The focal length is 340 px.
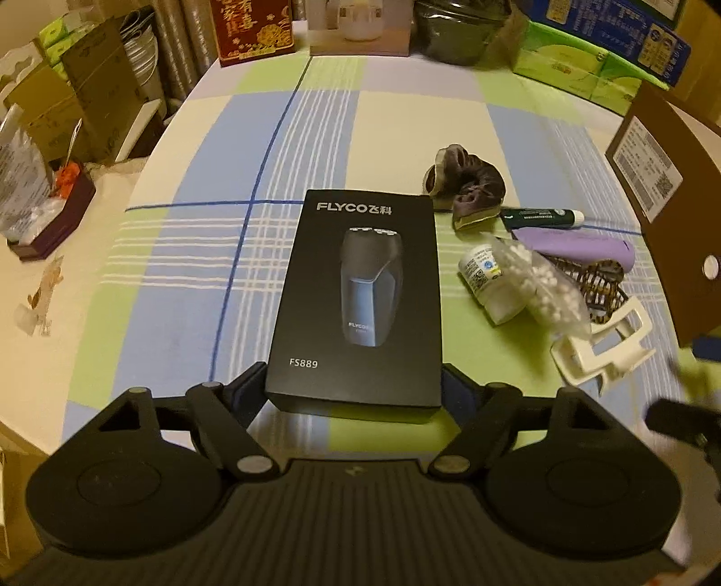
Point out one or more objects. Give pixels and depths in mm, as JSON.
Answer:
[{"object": "tabletop", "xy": [189, 280], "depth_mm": 217}, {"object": "matte black rectangular shaver box", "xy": [356, 302], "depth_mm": 158}]

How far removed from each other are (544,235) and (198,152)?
313mm

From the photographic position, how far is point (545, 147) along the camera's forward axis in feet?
0.959

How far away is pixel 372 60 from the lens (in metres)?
0.366

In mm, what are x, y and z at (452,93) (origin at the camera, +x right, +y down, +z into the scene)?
(114, -225, 332)

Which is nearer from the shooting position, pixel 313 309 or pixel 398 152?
pixel 313 309

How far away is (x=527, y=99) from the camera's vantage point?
0.338 meters

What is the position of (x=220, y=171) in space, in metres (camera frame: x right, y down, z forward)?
(-0.118, -0.101, 0.267)

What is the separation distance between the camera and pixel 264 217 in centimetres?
24.3

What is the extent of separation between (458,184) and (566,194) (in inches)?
5.18

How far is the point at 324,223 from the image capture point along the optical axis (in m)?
0.186

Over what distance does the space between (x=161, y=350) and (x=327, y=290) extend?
0.124 meters

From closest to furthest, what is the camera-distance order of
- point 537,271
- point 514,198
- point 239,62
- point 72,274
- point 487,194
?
point 537,271 → point 487,194 → point 514,198 → point 239,62 → point 72,274

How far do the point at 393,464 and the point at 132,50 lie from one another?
55.29 inches

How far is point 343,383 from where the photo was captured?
0.137m

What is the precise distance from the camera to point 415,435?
171 millimetres

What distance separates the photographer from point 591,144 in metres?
0.305
